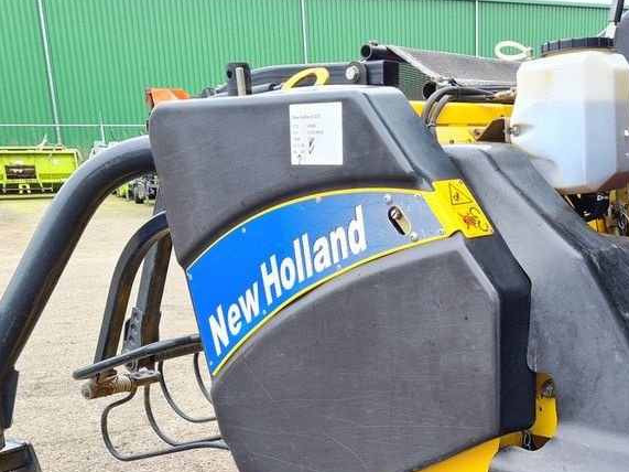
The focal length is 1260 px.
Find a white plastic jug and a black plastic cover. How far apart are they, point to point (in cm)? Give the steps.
White plastic jug: pixel (577, 115), depth ≈ 257.5 cm
Black plastic cover: pixel (611, 439), depth ≈ 238.3 cm
Difference across the image ≈ 65.4 cm
Depth difference = 257.5 − 238.3 = 19.2 cm
Straight-line distance = √(difference across the image² + depth difference²) = √(65.4² + 19.2²) = 68.2 cm
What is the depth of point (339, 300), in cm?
259.1
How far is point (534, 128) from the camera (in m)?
2.638
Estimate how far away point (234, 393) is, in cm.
285.6
